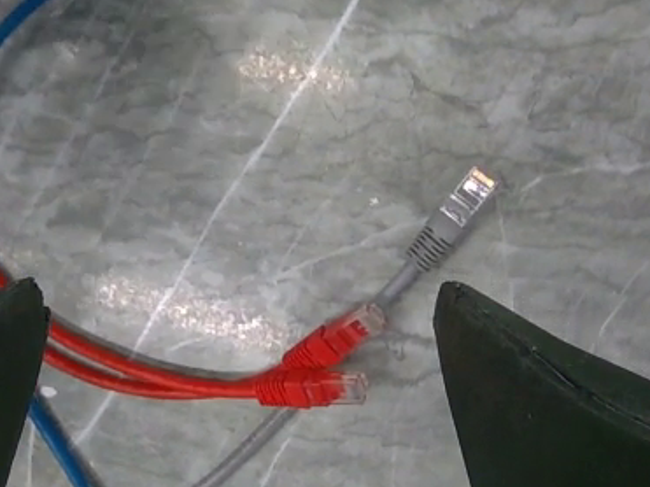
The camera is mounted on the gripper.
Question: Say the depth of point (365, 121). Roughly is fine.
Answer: 267 millimetres

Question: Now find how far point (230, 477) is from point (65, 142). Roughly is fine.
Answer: 161 millimetres

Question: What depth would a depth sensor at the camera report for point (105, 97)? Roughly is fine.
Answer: 286 millimetres

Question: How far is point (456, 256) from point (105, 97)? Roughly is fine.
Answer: 159 millimetres

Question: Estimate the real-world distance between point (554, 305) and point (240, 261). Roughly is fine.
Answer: 121 millimetres

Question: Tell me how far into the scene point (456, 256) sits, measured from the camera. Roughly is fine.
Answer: 266 millimetres

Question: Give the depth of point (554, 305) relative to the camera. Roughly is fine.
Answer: 261 millimetres

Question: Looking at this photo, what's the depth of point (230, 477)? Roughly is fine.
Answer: 295 millimetres

